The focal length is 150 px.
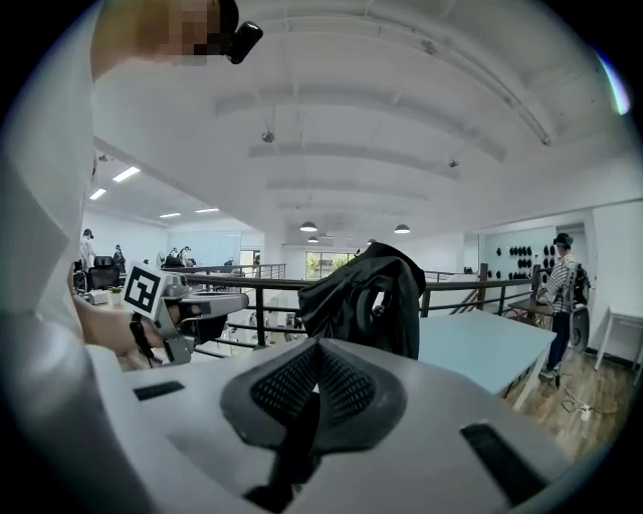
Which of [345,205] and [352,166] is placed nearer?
[352,166]

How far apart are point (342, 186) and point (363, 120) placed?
2416mm

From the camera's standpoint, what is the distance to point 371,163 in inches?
133.51

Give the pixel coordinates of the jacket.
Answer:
[367,292]

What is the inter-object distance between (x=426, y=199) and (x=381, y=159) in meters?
2.838

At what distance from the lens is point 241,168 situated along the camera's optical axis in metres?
3.176

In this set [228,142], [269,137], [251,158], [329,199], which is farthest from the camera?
[329,199]

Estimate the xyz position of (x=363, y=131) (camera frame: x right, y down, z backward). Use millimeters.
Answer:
(837, -2580, -2434)

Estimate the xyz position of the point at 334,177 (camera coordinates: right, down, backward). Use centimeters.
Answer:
(38.3, -247.8, -418.5)

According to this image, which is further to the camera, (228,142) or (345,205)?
(345,205)

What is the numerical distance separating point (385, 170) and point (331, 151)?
1595 mm

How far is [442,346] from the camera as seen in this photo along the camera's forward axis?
0.691 metres

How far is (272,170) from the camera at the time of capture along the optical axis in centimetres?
379.2

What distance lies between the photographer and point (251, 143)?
2648mm

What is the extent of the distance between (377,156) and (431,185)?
223.2 cm

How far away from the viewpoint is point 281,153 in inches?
124.35

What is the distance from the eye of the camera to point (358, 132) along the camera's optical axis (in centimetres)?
248.6

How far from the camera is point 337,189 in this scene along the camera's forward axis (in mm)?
4626
